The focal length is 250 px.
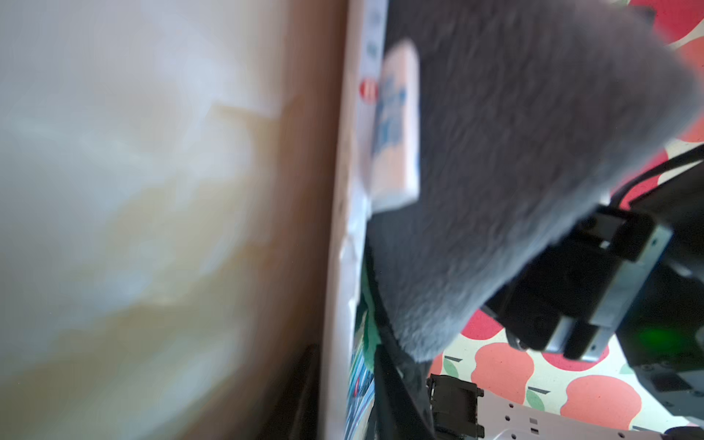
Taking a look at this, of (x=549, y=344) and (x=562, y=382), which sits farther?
(x=562, y=382)

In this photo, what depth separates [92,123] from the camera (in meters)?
0.03

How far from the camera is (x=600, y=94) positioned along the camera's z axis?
0.05 metres

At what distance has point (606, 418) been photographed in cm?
57.7

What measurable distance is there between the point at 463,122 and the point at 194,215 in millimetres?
55

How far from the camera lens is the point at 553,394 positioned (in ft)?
2.01

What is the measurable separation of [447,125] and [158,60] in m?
0.05

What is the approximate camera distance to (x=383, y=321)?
0.09m

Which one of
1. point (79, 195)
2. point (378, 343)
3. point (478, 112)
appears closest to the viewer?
point (79, 195)

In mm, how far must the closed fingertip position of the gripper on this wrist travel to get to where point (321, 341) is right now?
19

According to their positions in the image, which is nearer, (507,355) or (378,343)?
(378,343)

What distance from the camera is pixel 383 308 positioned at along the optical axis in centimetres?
8.4

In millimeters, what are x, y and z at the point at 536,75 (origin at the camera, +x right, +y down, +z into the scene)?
(37, -26, 48)

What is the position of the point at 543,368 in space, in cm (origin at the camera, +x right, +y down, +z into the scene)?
(48.8, 35.6, 61.2)

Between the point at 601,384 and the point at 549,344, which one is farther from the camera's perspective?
the point at 601,384

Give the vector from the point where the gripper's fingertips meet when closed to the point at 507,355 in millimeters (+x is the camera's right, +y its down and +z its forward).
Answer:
(416, 290, 544)

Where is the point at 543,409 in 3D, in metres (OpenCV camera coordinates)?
(0.498, 0.459, 0.623)

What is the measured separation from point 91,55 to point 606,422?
38.06 inches

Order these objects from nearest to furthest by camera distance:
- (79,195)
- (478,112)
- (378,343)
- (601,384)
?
(79,195), (478,112), (378,343), (601,384)

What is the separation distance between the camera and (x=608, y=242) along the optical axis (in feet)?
0.32

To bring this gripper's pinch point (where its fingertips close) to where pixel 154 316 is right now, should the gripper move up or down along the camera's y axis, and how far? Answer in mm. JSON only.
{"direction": "up", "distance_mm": 35}

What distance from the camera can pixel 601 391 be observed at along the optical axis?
0.57m

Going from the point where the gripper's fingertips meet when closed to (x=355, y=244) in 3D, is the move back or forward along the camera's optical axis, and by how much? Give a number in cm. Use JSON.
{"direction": "back", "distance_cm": 3.8}

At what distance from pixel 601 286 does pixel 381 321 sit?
85 millimetres

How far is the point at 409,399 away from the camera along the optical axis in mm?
66
